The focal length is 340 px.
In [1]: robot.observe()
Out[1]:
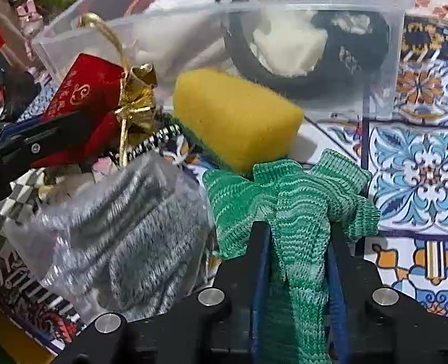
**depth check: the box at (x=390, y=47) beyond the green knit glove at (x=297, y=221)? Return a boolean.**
true

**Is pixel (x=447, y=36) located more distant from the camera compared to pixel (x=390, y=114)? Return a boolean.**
true

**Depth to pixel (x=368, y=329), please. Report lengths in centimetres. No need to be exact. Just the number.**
7

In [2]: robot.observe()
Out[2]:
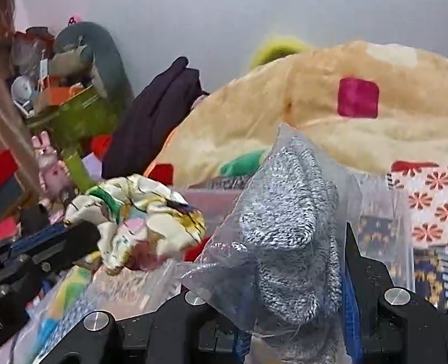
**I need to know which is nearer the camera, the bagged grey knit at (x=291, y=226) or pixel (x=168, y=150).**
bagged grey knit at (x=291, y=226)

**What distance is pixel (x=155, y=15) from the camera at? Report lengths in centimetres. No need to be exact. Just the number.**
155

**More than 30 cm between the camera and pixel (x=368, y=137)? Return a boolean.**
true

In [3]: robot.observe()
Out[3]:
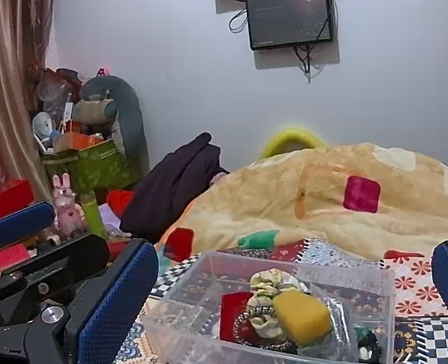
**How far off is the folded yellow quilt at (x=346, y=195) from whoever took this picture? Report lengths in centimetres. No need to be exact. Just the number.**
76

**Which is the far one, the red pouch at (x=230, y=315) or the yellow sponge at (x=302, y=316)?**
red pouch

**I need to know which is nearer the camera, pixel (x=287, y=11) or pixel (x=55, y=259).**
pixel (x=55, y=259)

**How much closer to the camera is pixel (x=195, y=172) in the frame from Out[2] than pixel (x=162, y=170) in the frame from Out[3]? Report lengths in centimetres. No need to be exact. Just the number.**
40

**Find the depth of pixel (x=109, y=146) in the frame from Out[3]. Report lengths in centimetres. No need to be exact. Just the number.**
183

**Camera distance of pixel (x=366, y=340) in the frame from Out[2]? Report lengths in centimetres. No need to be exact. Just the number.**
7

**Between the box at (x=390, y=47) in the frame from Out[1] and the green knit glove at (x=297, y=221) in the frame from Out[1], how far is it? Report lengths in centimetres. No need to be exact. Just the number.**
9

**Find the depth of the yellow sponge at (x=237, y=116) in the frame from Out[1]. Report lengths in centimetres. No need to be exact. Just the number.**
15

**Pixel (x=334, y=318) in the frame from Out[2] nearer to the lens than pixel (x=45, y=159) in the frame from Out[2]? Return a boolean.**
true

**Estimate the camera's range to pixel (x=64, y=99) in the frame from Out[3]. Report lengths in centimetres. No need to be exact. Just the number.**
194

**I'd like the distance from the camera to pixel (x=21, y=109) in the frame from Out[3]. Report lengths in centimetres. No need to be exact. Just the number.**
175

